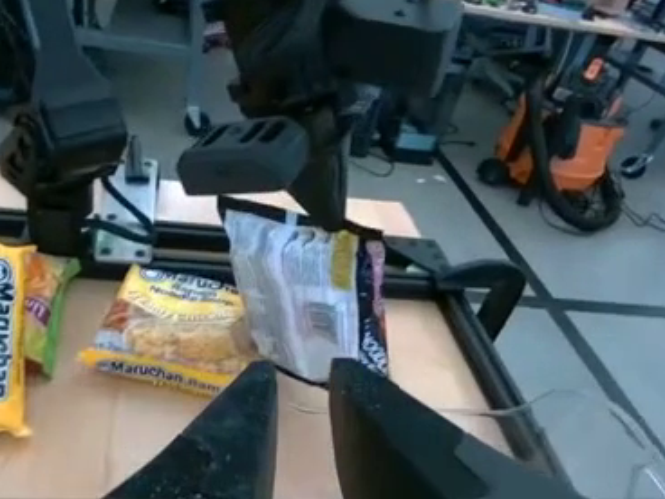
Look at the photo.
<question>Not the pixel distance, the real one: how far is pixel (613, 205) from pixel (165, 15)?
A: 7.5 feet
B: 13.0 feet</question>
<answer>A</answer>
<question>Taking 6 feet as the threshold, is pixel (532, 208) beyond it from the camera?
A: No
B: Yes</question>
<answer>B</answer>
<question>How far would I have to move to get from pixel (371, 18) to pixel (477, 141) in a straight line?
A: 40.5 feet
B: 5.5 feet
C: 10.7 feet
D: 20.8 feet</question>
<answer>C</answer>
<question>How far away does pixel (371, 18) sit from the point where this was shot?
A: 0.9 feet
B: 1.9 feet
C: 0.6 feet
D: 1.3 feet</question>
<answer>A</answer>
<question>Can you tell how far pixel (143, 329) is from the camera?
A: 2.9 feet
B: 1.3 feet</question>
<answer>B</answer>
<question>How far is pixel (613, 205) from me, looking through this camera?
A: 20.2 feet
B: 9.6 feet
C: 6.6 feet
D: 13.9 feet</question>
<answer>B</answer>
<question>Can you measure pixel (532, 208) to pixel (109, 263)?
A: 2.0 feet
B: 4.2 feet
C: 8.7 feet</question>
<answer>C</answer>
